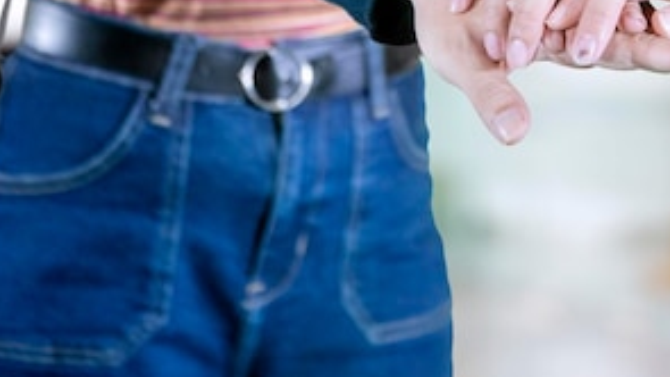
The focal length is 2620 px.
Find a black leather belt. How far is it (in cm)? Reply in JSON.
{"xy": [214, 57], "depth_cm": 183.1}
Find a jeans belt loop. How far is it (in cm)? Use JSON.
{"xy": [173, 80], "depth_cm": 181.9}
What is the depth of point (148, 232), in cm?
180.9
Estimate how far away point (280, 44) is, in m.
1.840
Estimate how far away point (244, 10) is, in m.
1.856
